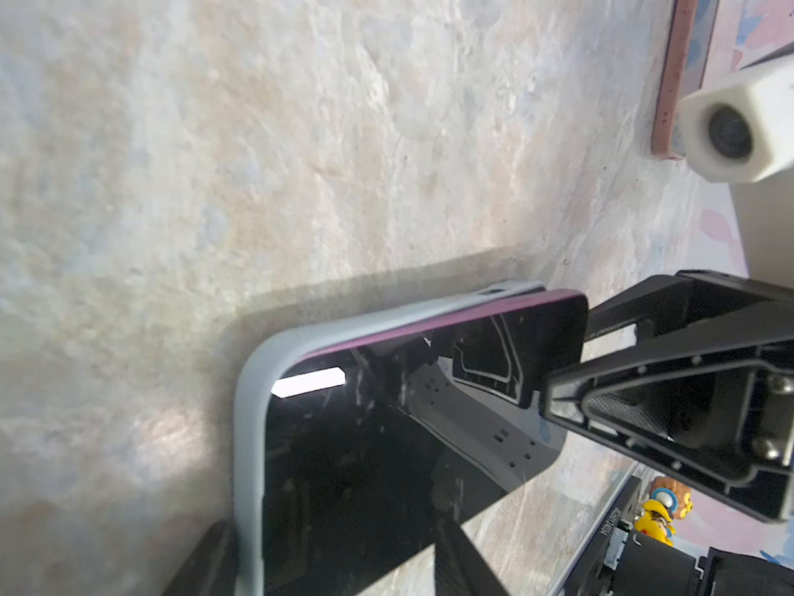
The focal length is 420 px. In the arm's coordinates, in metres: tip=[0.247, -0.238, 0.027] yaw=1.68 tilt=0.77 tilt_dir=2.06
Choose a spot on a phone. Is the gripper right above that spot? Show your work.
Phone: pixel (390, 426)
Where the gripper would land: (313, 530)
Gap right in the image ~ 0.025 m
Gap up in the image ~ 0.016 m
Image right, in the arm's axes = (cos(yaw), sin(yaw)) = (cos(1.68), sin(1.68)) = (-0.109, 0.994)
Image up, in the arm's axes = (-sin(yaw), cos(yaw)) = (-0.994, -0.109)
Move = gap right * image right + gap up * image up = 0.025 * (-0.109, 0.994) + 0.016 * (-0.994, -0.109) = (-0.019, 0.023) m
Target = tip + move = (0.247, -0.238) + (-0.019, 0.023) = (0.228, -0.215) m
Length of the move = sqrt((-0.019)**2 + 0.023**2) = 0.030 m
Lined up (within 0.02 m)? 0.030 >= 0.02, so no
